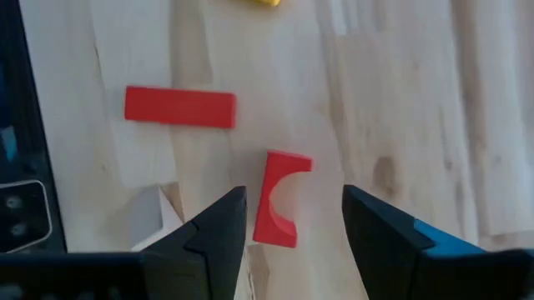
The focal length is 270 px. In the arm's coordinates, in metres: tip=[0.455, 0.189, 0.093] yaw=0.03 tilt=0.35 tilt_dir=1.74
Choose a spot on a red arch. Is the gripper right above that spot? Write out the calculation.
Red arch: at (266, 202)
Going straight down, the gripper lands at: (293, 176)
Offset right in the image: about -0.019 m
Offset up in the image: about -0.016 m
Image right, in the arm's axes = (cos(yaw), sin(yaw)) = (cos(0.03), sin(0.03)) = (1.000, 0.030)
Image up, in the arm's axes = (-sin(yaw), cos(yaw)) = (-0.030, 1.000)
Move = offset right * image right + offset up * image up = -0.019 * (1.000, 0.030) + (-0.016) * (-0.030, 1.000) = (-0.019, -0.017) m
Goal = tip + move = (0.455, 0.189) + (-0.019, -0.017) = (0.436, 0.172) m
Distance to move = sqrt((-0.019)^2 + (-0.017)^2) = 0.025 m
Lined up (within 0.02 m)? 0.025 >= 0.02, so no
